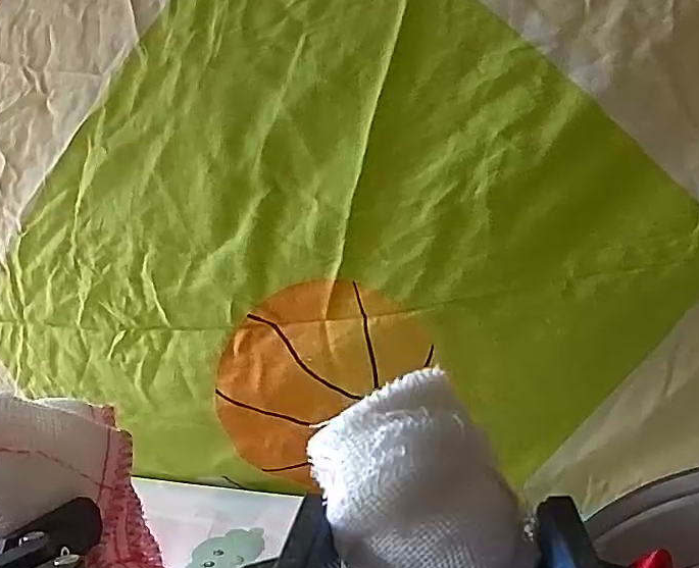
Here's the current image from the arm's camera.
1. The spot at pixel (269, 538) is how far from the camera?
Approximately 37.2 centimetres.
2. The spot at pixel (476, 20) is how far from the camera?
Approximately 31.0 centimetres.
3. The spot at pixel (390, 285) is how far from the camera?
Approximately 34.5 centimetres.
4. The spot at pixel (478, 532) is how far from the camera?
Approximately 9.7 centimetres.
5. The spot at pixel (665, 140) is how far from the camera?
Approximately 29.3 centimetres.
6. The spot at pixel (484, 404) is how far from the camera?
Approximately 35.6 centimetres.
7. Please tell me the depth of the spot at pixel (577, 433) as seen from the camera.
Approximately 35.4 centimetres.
